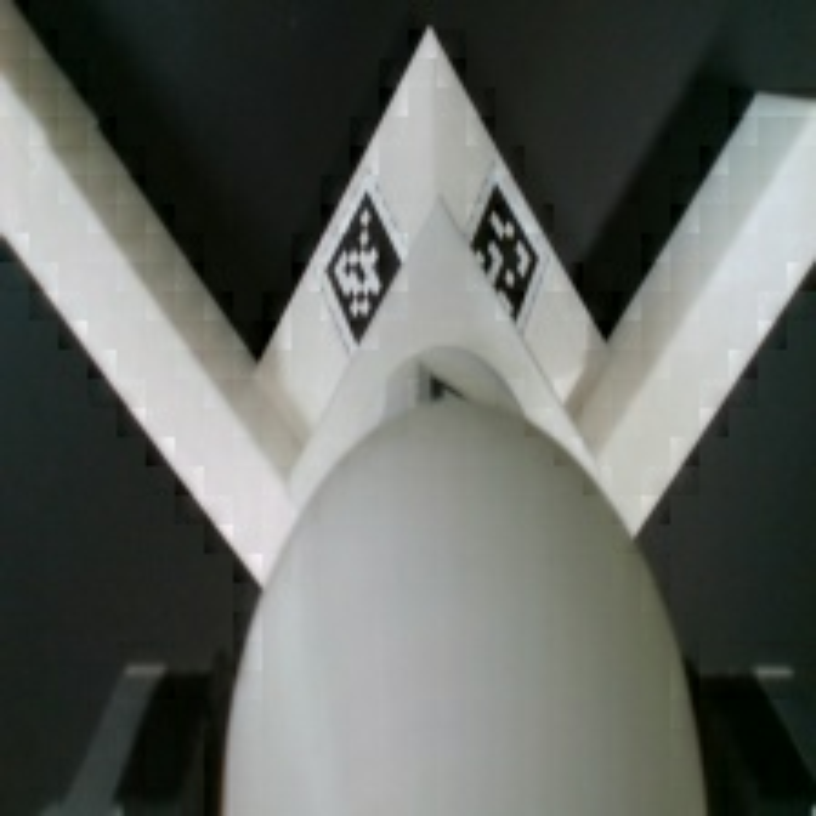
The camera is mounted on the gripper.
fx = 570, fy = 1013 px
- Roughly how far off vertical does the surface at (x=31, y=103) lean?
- 1 deg
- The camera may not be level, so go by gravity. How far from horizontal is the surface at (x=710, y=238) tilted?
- 90 deg
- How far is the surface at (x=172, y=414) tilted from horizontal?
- 0 deg
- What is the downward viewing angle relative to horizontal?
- 71 deg
